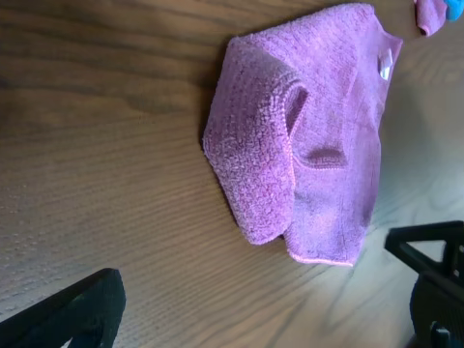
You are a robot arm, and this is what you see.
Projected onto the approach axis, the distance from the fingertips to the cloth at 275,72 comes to 13.1 cm.
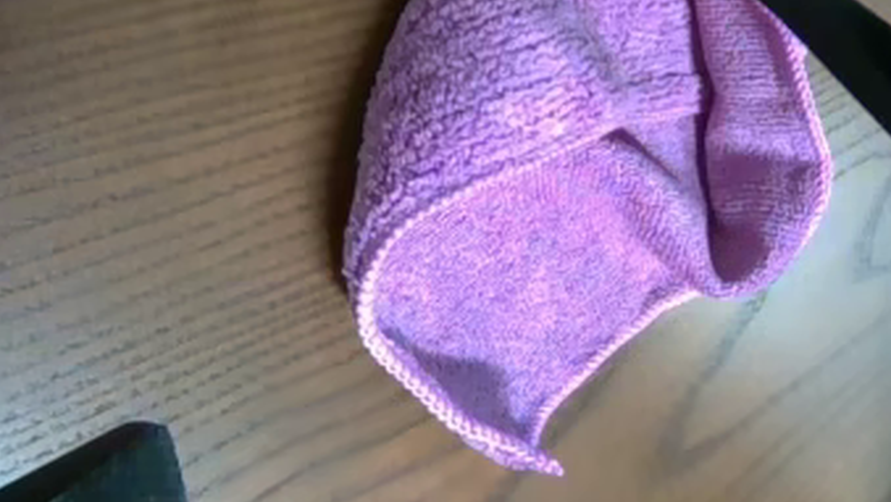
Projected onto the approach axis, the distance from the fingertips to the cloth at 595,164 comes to 13.4 cm.
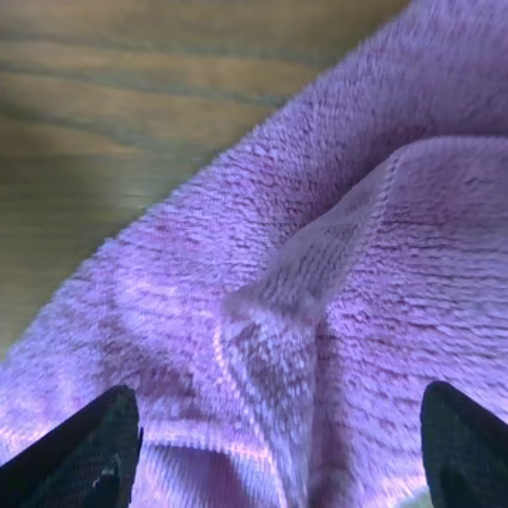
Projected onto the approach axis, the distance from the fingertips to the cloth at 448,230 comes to 5.4 cm.
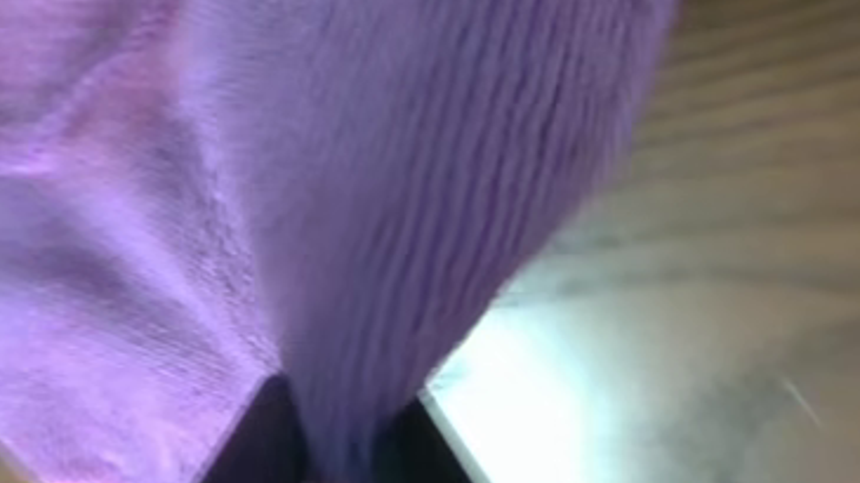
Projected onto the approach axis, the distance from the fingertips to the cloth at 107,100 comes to 6.7 cm.
